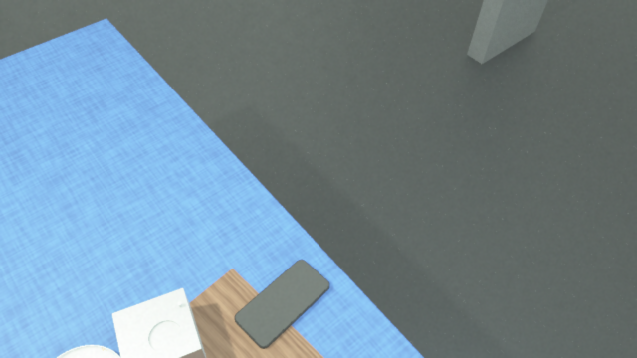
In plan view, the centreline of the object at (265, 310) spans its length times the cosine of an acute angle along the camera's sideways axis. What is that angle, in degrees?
approximately 46 degrees
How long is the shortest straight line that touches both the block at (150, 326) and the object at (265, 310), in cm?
approximately 5.7 centimetres
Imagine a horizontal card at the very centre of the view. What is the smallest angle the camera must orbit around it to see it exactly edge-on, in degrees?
approximately 52 degrees
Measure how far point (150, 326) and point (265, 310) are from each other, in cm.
approximately 17.5 centimetres
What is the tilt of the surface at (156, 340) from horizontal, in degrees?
approximately 0 degrees
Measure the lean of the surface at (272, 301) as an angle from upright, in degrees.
approximately 90 degrees
